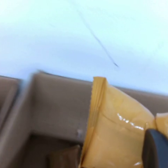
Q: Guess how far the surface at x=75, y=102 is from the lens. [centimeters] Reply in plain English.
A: The depth is 36.3 cm.
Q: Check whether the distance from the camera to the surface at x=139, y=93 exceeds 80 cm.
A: no
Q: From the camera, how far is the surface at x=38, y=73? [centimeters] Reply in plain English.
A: I'd estimate 33.8 cm.
